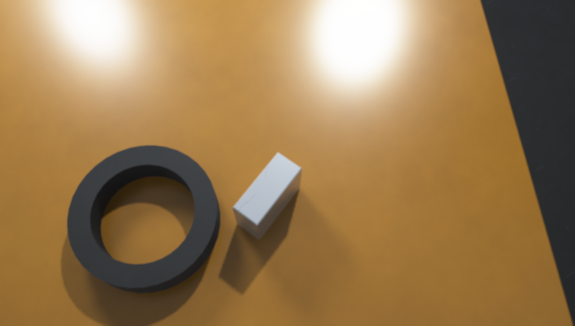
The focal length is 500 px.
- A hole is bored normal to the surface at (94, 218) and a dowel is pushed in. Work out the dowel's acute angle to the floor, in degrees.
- 0°
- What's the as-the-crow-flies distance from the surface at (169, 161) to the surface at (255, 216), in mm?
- 86 millimetres
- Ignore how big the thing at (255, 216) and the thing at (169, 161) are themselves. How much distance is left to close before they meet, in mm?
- 13 millimetres
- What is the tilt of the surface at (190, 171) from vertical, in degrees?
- 90°
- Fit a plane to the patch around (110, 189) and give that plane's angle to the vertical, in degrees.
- 0°
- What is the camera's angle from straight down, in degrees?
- 23°
